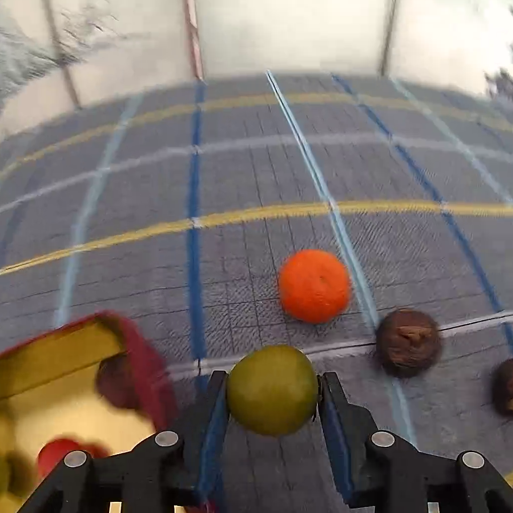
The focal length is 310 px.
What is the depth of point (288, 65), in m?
0.624
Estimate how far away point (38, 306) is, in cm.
18.6
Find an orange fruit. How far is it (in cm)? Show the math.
Pixel: (315, 282)
Opposite edges: (314, 249), (314, 323)
Apparent size = 323 - 249 = 74 px
Physical size: about 4.0 cm
Distance = focal length * physical size / apparent size = 310 * 4.0 / 74 = 16.8 cm
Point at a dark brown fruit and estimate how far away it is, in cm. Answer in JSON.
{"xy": [407, 339], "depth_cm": 14.9}
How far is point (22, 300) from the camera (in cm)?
18.9
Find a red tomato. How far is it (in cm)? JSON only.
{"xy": [55, 450], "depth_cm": 11.5}
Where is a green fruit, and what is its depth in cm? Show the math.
Pixel: (272, 389)
Opposite edges: (226, 390), (317, 390)
Apparent size = 317 - 226 = 91 px
Physical size: about 3.3 cm
Distance = focal length * physical size / apparent size = 310 * 3.3 / 91 = 11.2 cm
